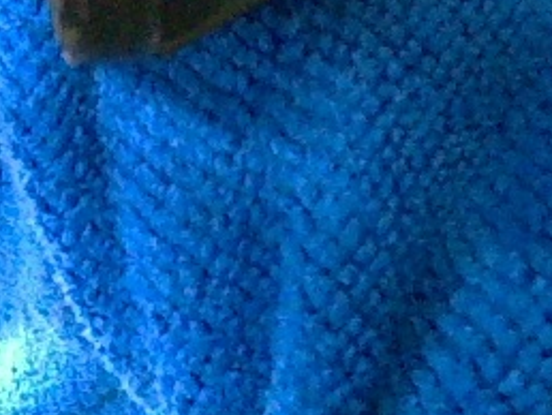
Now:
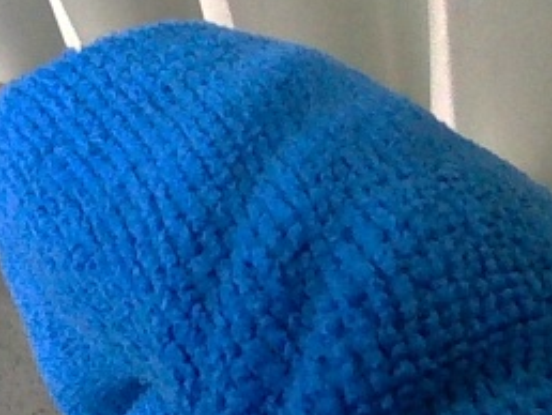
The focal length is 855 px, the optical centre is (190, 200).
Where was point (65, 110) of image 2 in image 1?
moved
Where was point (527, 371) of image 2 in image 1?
on the gripper
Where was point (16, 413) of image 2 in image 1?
hidden
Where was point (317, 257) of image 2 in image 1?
moved
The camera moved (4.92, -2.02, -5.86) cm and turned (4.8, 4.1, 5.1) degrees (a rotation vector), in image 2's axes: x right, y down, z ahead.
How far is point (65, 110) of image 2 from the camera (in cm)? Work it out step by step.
Match in image 1: it moved, so can't triangulate
Depth ~ 8.9 cm
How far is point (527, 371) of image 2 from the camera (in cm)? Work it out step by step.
Match in image 1: it moves with the camera, so can't triangulate
Depth ~ 6.7 cm
